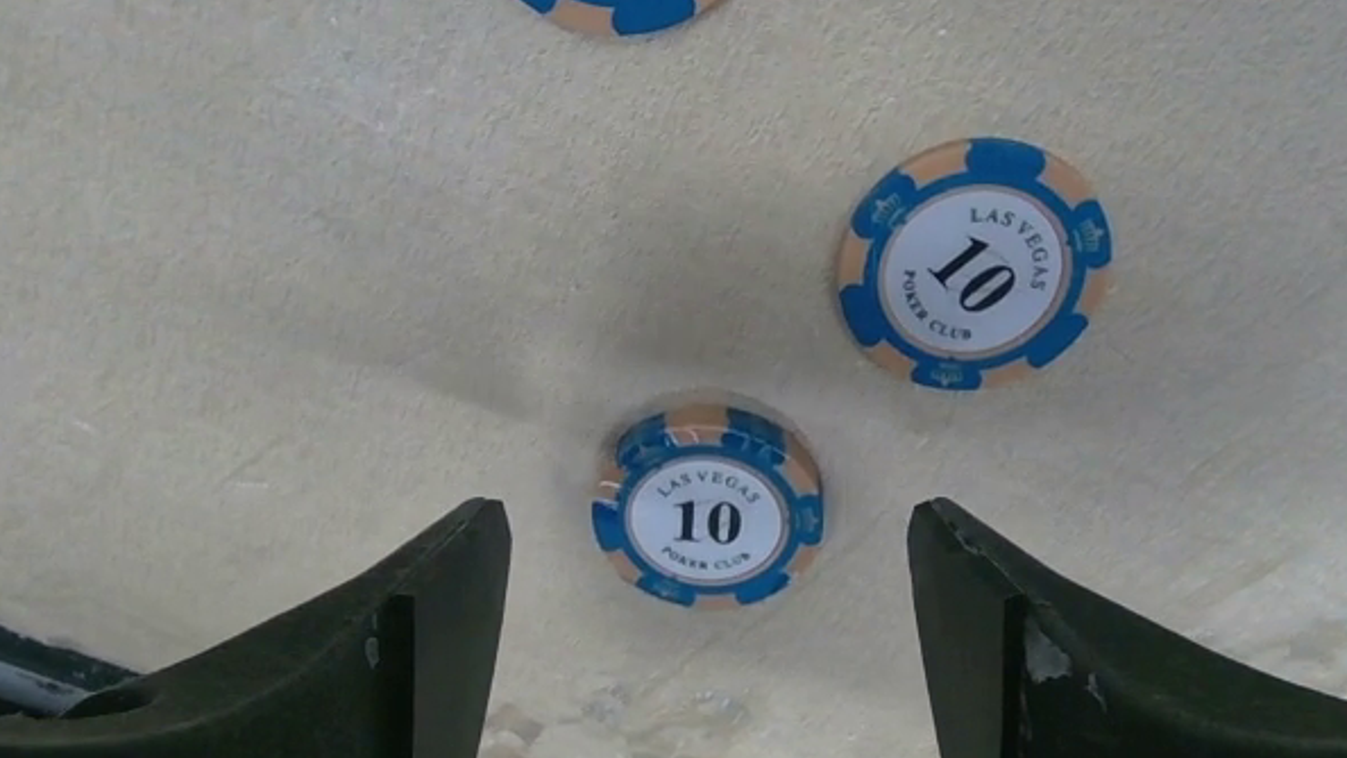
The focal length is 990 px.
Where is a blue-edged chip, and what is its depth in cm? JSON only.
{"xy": [978, 243], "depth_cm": 14.3}
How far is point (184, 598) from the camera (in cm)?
19.6
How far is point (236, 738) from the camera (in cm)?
6.5
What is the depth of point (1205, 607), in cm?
18.1
